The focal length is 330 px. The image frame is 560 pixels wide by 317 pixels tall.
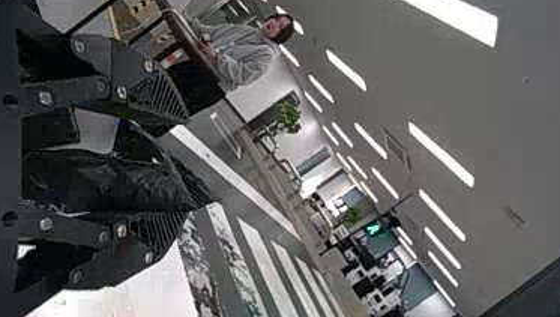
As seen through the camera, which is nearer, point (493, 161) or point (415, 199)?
point (493, 161)

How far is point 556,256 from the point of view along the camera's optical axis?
133.57 inches

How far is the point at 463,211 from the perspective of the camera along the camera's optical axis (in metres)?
5.099

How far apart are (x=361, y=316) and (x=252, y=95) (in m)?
5.675

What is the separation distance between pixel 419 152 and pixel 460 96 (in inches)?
86.04

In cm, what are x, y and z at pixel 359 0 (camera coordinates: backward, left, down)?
(-389.3, -96.5, -191.0)

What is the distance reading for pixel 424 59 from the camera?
3395 millimetres

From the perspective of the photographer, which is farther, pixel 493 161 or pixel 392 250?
pixel 392 250

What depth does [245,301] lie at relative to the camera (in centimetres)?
271.1

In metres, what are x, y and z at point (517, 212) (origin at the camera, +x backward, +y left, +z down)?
(-3.583, -2.711, 0.618)

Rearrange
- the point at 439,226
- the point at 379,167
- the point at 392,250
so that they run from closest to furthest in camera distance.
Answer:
the point at 439,226, the point at 379,167, the point at 392,250

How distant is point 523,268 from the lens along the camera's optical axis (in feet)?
14.204

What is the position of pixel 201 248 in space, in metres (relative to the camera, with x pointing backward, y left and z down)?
(-2.635, 0.622, 0.723)

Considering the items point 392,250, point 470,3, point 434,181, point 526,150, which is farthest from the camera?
point 392,250

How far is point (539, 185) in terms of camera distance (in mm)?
2885

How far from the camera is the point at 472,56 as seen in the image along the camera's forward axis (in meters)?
2.661

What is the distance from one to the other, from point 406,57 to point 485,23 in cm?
155.5

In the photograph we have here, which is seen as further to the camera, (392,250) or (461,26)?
(392,250)

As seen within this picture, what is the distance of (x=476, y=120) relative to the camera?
3.179 metres

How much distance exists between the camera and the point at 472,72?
2787mm

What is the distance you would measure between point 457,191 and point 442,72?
7.767ft

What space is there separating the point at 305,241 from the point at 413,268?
4.624 meters

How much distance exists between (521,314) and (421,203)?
6107mm
